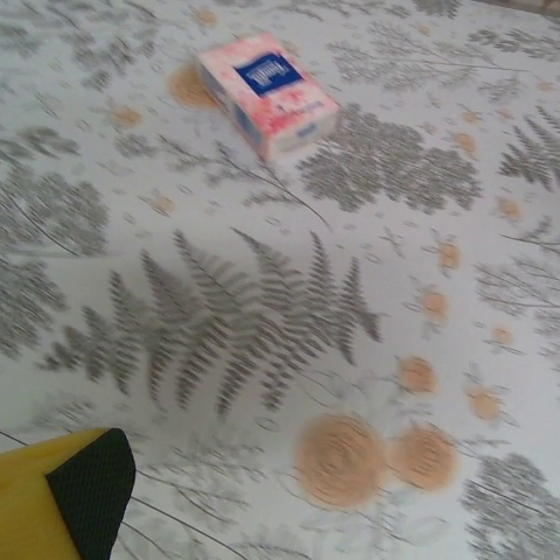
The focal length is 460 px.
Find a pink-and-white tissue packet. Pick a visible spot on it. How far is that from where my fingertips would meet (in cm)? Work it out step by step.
Where the fingertips would meet: pixel (351, 447), depth: about 9.4 cm
Pink-and-white tissue packet: pixel (270, 96), depth: about 26.0 cm
Forward = object depth - fingertip depth = 26.0 - 9.4 = 16.6 cm
Right of the fingertips: about -4.3 cm
Down from the fingertips: about -14.0 cm
Distance = sqrt(forward^2 + right^2 + down^2) = sqrt(16.6^2 + (-4.3)^2 + (-14.0)^2) = 22.1 cm
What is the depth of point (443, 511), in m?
0.205
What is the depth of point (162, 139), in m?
0.265
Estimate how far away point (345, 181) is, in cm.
27.9
